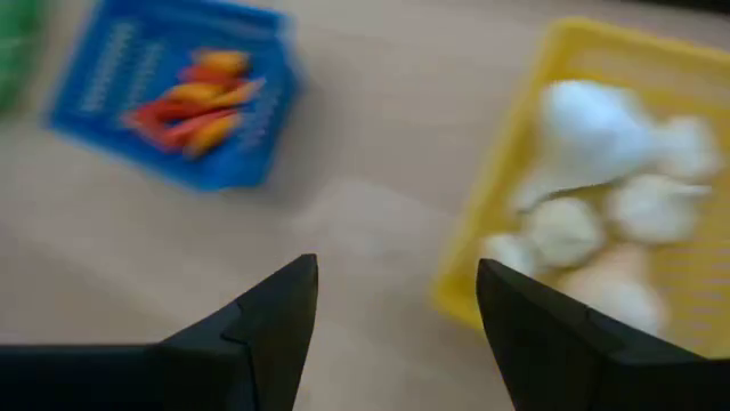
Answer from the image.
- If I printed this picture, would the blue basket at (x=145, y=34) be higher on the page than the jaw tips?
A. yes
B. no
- A
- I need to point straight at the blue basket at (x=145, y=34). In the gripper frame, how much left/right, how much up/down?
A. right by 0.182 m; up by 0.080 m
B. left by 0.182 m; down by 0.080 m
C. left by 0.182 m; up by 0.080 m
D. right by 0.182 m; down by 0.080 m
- C
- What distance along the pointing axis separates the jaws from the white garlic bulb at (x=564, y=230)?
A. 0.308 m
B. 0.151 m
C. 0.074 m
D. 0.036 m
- C
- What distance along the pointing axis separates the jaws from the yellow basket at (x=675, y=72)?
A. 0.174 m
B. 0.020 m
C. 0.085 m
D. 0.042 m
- C
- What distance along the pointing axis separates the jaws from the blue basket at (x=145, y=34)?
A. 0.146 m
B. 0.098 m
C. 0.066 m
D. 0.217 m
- D
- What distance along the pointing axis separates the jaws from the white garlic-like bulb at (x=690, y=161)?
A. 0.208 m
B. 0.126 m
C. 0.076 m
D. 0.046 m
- C
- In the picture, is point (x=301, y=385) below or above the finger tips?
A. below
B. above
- A
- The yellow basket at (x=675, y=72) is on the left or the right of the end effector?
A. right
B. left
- A
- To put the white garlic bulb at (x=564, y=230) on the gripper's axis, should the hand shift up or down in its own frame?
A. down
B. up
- A
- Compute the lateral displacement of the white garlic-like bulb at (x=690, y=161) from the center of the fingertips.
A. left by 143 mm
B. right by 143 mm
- B
